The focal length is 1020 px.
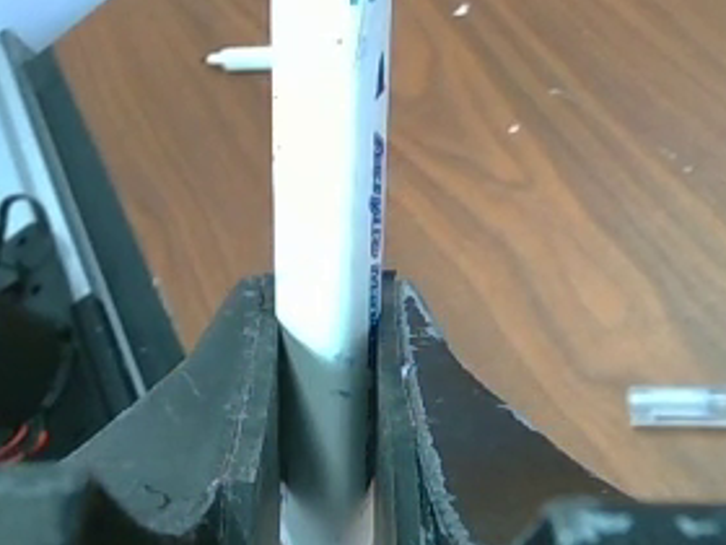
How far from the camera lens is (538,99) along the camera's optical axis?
0.485m

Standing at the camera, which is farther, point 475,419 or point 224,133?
point 224,133

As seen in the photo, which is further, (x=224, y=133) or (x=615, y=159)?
(x=224, y=133)

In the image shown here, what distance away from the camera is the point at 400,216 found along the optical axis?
0.492 meters

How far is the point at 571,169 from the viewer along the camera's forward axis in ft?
1.509

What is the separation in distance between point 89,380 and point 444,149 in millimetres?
213

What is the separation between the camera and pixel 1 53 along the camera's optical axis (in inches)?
27.66

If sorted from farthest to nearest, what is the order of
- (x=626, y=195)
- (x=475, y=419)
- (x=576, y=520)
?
(x=626, y=195) → (x=475, y=419) → (x=576, y=520)

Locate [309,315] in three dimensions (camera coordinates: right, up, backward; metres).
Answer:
(-0.006, -0.005, -0.119)

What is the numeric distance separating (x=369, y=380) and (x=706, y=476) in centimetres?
28.6

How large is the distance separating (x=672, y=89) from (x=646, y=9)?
5.0 cm

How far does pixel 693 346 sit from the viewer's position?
0.400 m

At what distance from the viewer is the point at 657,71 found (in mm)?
462

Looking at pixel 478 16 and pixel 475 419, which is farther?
pixel 478 16

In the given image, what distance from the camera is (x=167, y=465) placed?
0.082 m

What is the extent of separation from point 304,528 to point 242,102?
465 millimetres

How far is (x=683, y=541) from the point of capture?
34 mm

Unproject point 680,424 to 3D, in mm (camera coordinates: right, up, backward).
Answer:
(117, -56, -386)

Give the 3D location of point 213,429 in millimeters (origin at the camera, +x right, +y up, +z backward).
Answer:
(-13, -14, -90)

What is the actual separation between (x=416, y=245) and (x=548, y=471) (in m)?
0.399

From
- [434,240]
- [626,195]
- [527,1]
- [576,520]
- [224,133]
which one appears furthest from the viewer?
[224,133]

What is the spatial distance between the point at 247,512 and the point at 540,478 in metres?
0.023

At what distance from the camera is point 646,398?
0.394 meters
